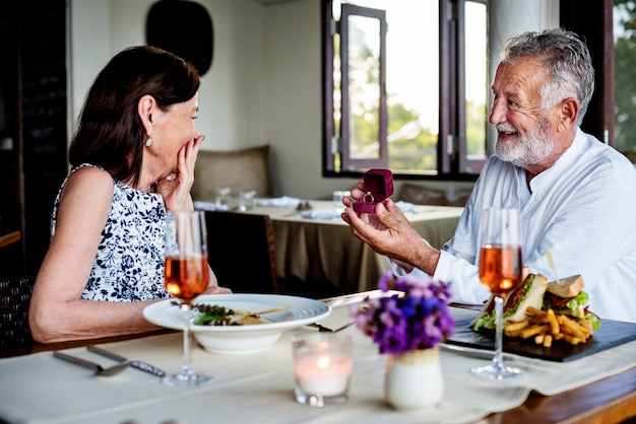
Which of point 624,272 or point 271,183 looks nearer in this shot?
point 624,272

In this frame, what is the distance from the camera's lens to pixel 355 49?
22.4 feet

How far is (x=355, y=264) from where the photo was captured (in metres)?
3.73

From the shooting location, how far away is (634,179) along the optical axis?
6.72 ft

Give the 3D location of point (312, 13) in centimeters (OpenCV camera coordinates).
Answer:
(-5, -180, 710)

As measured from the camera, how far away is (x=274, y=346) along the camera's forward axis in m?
1.38

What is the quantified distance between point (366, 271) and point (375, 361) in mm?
2412

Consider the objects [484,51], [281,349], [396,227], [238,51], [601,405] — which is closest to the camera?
[601,405]

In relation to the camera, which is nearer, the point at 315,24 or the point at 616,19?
the point at 616,19

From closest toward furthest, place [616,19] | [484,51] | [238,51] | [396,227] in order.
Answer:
[396,227]
[616,19]
[484,51]
[238,51]

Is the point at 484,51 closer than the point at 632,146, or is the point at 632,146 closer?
the point at 632,146

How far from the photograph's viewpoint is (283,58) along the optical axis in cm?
746

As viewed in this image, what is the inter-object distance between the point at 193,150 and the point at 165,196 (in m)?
0.14

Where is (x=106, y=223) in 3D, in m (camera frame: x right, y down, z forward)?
(-0.49, 0.03, 1.80)

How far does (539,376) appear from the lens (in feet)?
3.90

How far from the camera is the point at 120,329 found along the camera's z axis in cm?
157

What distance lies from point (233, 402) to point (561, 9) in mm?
3264

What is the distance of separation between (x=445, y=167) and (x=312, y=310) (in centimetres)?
485

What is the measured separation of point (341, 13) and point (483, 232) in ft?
18.3

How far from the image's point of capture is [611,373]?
1.22 m

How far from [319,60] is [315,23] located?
13.1 inches

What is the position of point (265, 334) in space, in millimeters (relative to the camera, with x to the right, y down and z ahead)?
(-88, 206, 1322)

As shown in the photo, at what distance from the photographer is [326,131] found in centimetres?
708
